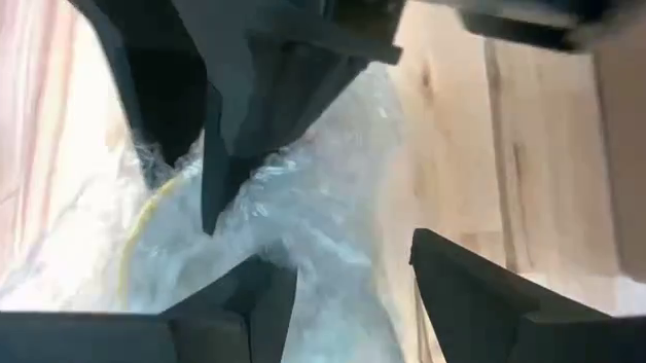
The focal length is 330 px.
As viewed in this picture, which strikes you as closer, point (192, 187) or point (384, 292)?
point (192, 187)

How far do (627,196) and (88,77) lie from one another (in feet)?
1.25

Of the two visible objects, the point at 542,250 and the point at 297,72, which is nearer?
the point at 297,72

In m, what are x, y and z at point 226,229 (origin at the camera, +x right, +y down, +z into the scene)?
(-0.037, 0.019, 0.128)

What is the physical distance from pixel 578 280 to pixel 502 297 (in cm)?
25.3

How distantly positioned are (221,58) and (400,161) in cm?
18.5

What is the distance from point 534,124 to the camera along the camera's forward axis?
0.864 ft

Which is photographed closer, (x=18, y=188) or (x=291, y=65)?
(x=291, y=65)

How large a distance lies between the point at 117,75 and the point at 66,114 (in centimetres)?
13.5

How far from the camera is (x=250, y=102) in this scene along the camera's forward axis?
0.277 feet

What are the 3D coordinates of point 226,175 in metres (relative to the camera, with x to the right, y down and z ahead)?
(-0.030, -0.002, 0.105)

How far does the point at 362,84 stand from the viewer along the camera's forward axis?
0.24 m

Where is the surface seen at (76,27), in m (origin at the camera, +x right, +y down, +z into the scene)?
(-0.162, -0.101, 0.218)

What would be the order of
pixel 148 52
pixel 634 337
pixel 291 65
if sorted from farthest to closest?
pixel 148 52 → pixel 291 65 → pixel 634 337

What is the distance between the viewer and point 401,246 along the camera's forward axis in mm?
234

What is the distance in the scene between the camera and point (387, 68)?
251 mm

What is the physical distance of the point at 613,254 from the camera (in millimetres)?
252

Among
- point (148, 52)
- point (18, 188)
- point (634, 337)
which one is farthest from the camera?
point (18, 188)

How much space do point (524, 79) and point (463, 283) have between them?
255mm

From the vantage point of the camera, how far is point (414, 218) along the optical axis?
23.9cm

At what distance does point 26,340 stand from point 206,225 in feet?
0.30

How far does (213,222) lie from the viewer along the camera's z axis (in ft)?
0.40

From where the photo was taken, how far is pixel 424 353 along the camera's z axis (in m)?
0.22
